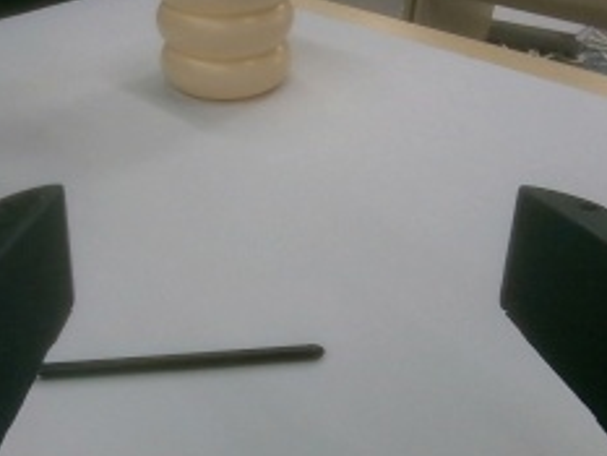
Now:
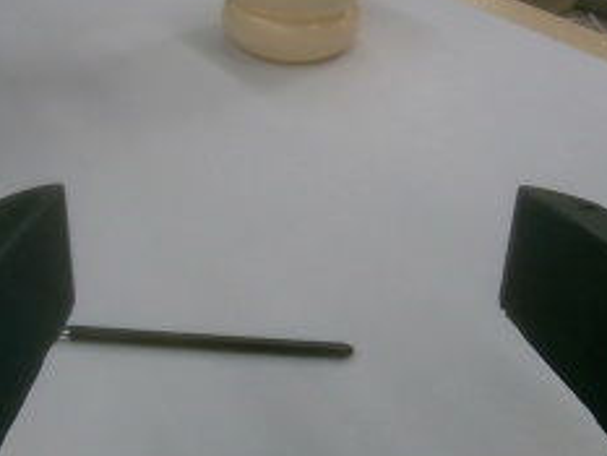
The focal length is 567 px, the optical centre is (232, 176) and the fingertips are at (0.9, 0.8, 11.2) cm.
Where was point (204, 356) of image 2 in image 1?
[179, 376]
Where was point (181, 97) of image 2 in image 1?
[128, 141]
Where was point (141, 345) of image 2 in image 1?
[118, 373]
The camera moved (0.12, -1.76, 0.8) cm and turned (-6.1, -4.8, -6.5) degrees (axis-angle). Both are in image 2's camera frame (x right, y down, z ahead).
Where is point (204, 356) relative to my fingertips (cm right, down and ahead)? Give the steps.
Same point in image 1: (179, 376)
Lens distortion: small
Corrected for the turn = (179, 376) rotated by (6.1, 4.8, 6.5) degrees = (209, 305)
Disparity in y = 305 − 356 = -51 px
Pixels from centre = 305 − 176 = 129 px
Depth = (focal length × move down − pixels from centre × move ahead) / disparity = (567 × (-1.76) − 129 × 0.8) / (-51) = (-997.92 − 103.2) / (-51) = -1101.12 / (-51) = 21.6 cm
Right of the camera = (x − centre x) × depth / focal length = (204 − 232) × 21.6 / 567 = -1.1 cm
Down from the camera = (y − centre y) × depth / focal length = (356 − 176) × 21.6 / 567 = 6.9 cm
From the fingertips = (right, down, depth) − fingertips = (-1.1, 6.9, 21.6) − (0.9, 0.8, 11.2) = (-2.0, 6.1, 10.4) cm
If I closed now, would that point be between the fingertips? no
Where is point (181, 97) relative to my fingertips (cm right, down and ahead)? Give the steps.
Same point in image 1: (128, 141)
Lens distortion: small
Corrected for the turn = (128, 141) rotated by (6.1, 4.8, 6.5) degrees = (183, 72)
Disparity in y = 72 − 97 = -25 px
Pixels from centre = 72 − 176 = -104 px
Depth = (focal length × move down − pixels from centre × move ahead) / disparity = (567 × (-1.76) − (-104) × 0.8) / (-25) = (-997.92 − (-83.2)) / (-25) = -914.72 / (-25) = 36.6 cm
Right of the camera = (x − centre x) × depth / focal length = (181 − 232) × 36.6 / 567 = -3.3 cm
Down from the camera = (y − centre y) × depth / focal length = (97 − 176) × 36.6 / 567 = -5.1 cm
From the fingertips = (right, down, depth) − fingertips = (-3.3, -5.1, 36.6) − (0.9, 0.8, 11.2) = (-4.2, -5.9, 25.4) cm
If I closed now, would that point be between the fingertips? no
